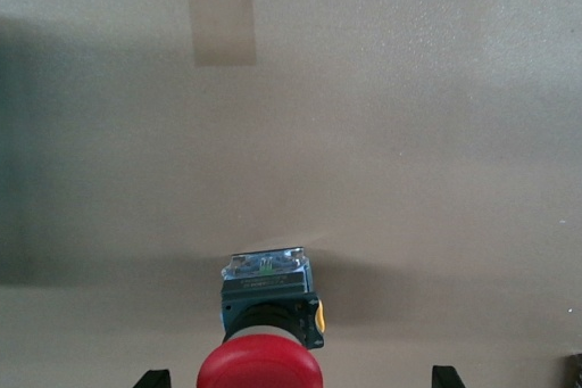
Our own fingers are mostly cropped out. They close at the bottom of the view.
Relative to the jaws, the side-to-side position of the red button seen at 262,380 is 1.0 cm to the left.
